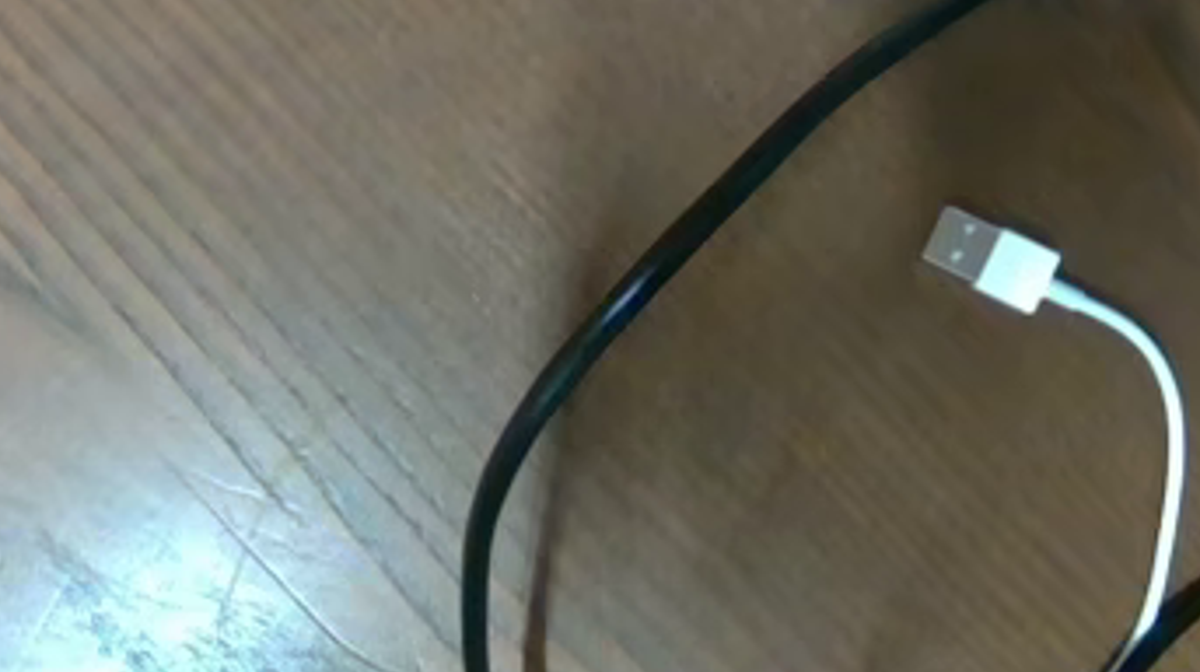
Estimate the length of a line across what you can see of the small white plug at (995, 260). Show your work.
Physical size ~ 2.6 cm
Endpoints: (936, 231), (1049, 287)
Size in pixels = sqrt((1049 - 936)**2 + (287 - 231)**2) = 126 px
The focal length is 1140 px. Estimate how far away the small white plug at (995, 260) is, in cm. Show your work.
Distance from the camera = focal length * physical size / size in pixels = 1140 * 2.6 / 126 = 23.5 cm
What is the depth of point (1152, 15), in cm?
23.9
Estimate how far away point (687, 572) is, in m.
0.23
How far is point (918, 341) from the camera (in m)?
0.23
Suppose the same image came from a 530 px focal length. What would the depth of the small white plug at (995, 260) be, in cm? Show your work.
Distance from the camera = focal length * physical size / size in pixels = 530 * 2.6 / 126 = 10.9 cm
